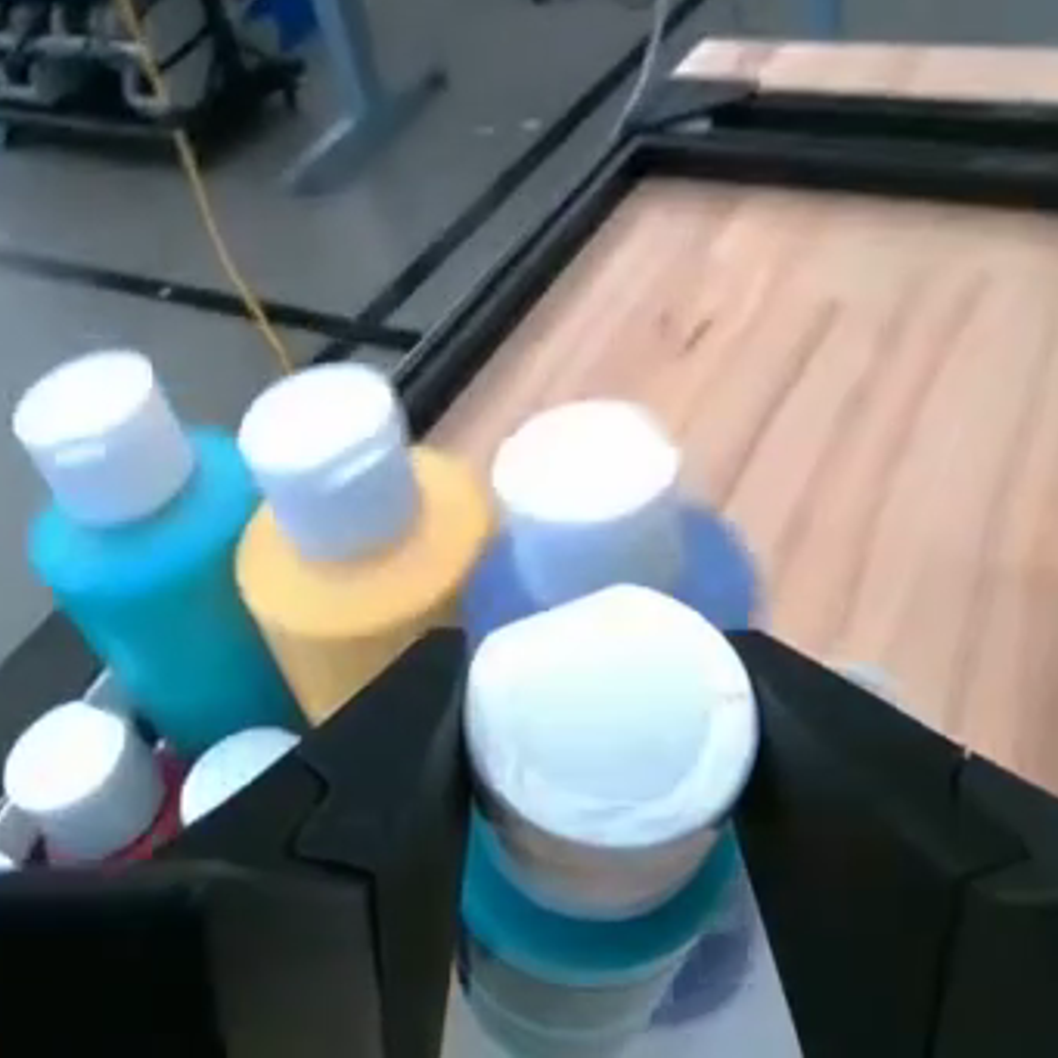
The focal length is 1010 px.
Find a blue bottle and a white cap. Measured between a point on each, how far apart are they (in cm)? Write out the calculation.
Blue bottle: pixel (138, 529), depth ≈ 19.6 cm
White cap: pixel (97, 423), depth ≈ 18.6 cm
Difference across the image ≈ 2.0 cm
Depth difference = 19.6 − 18.6 = 1.0 cm
Total distance = √(difference across the image² + depth difference²) = √(2.0² + 1.0²) = 2.2 cm
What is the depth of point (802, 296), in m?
0.449
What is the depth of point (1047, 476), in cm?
35.1
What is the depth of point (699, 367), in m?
0.428
